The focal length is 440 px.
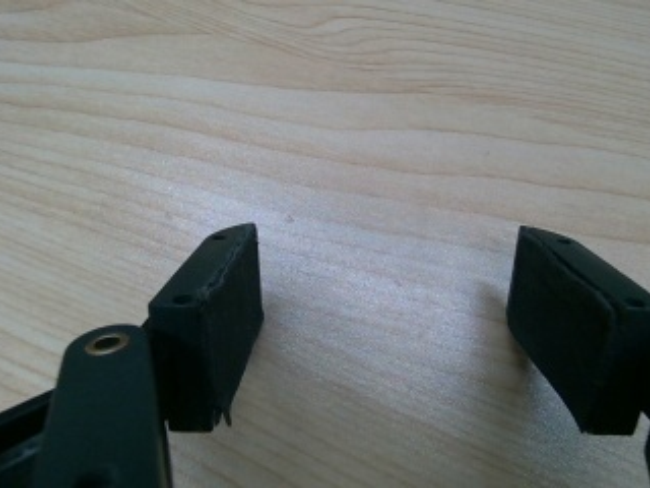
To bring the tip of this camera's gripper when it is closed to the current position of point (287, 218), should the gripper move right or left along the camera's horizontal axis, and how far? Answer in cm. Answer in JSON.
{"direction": "left", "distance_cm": 2.5}

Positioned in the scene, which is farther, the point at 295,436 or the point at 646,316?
the point at 295,436

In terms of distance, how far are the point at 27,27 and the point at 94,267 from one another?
107 millimetres

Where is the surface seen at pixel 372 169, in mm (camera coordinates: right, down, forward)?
(14, -22, 128)

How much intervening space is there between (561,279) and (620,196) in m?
0.067

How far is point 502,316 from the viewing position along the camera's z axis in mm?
106

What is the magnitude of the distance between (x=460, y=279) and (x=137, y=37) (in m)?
0.139

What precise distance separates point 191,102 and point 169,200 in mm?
37

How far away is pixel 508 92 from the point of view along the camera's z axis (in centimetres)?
14.2

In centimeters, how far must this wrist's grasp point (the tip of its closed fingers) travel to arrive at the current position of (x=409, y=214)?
1.9

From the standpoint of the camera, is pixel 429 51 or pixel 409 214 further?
pixel 429 51

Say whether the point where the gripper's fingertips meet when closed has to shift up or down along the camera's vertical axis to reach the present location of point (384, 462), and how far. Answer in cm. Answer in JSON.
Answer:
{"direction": "down", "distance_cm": 3.9}

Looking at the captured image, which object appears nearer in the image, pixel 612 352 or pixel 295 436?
pixel 612 352

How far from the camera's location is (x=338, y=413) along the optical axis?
9.6cm

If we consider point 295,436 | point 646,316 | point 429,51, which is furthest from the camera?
point 429,51

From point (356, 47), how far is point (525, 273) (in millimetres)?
105

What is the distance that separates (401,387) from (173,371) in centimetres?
5.2

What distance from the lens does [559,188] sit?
0.123 m

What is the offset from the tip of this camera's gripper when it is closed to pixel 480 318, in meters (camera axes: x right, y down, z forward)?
(0.022, 0.012, -0.006)

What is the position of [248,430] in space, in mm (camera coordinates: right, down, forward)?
(-16, 40, 96)

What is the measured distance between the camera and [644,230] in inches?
4.55

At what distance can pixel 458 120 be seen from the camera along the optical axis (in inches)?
5.37

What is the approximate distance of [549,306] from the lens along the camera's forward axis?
7.8cm

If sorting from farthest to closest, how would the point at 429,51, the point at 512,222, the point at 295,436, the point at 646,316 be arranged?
1. the point at 429,51
2. the point at 512,222
3. the point at 295,436
4. the point at 646,316

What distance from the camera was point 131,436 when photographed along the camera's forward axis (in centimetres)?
4.9

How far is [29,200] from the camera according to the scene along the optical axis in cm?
12.7

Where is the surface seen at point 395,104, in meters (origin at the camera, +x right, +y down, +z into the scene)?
(0.023, -0.045, 0.140)
